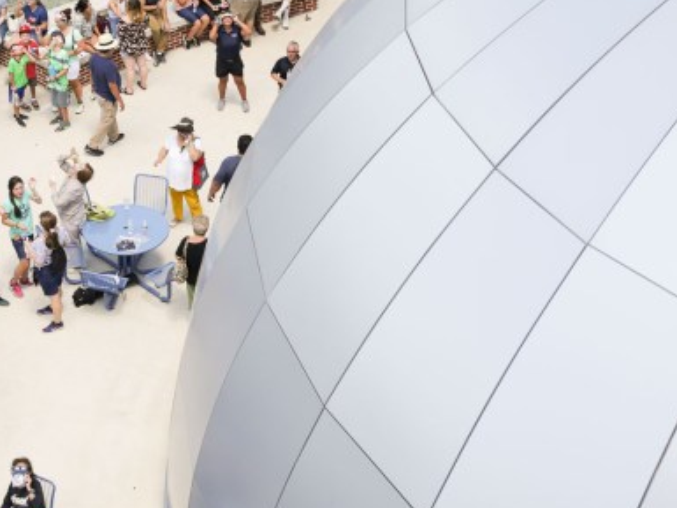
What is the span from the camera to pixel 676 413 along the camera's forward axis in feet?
25.6

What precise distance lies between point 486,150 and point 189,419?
382cm

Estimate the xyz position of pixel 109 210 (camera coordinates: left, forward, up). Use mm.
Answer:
(2950, 16843, 567)

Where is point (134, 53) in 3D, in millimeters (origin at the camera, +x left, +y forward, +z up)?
(3194, 20382, 3138)

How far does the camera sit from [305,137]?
10.6 meters

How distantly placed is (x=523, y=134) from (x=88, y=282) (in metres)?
8.66

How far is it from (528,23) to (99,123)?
11056mm

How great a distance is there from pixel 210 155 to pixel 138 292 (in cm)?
316

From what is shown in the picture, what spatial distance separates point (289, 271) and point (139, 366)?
20.3ft

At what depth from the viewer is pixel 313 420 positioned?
9229 mm

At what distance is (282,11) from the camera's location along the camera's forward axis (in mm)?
22173

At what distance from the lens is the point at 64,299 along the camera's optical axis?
651 inches

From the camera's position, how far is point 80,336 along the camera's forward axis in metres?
16.0

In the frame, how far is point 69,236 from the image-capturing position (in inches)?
643

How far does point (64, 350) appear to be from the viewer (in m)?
15.8

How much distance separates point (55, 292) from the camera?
51.8ft

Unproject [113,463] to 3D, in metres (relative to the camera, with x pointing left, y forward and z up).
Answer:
(2.46, 14.36, -2.29)
